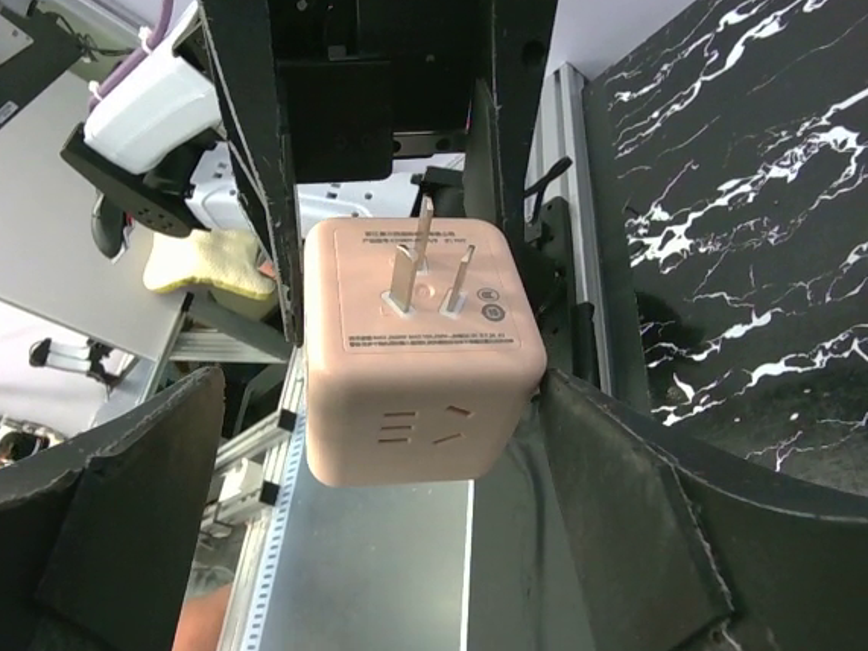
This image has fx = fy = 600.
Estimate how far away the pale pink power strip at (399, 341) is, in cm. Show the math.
Actual span: about 5.4 cm
Edges: (305, 344), (539, 339)
Apparent span = sqrt((539 - 305)^2 + (344 - 339)^2) = 234 px
Depth = focal length * actual span / apparent span = 600 * 5.4 / 234 = 13.8 cm
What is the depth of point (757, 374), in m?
0.339
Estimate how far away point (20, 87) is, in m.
0.690
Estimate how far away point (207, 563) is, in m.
0.895
